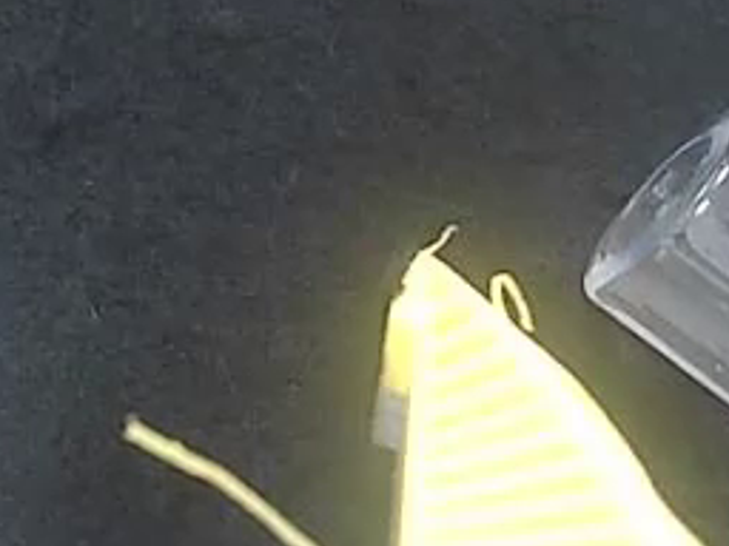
### Range to pixel (605, 521)? Round it. Reply in plain English.
The range from the camera to pixel (605, 521) is 4 inches.

### Give me the depth of pixel (360, 143). Round it. Reply in plain English.
In this image, the depth of pixel (360, 143) is roughly 10 inches.

### In the actual world, pixel (263, 7) is how far from pixel (633, 115)? Round it. Reply in plain English.
distance from pixel (263, 7) to pixel (633, 115) is roughly 3 inches

### Which one is less deep in the scene, pixel (539, 501) or pixel (263, 7)? Reply in plain English.
In the comparison between pixel (539, 501) and pixel (263, 7), the closer to the camera is pixel (539, 501).

### Okay, pixel (175, 32) versus pixel (633, 115): which one's closer to the camera? Reply in plain English.
Of the two, pixel (175, 32) and pixel (633, 115), the one nearest the camera is pixel (175, 32).

### Determine the distance from pixel (175, 32) to pixel (548, 251). Round it. Reply in plain English.
The distance from pixel (175, 32) to pixel (548, 251) is 3 inches.

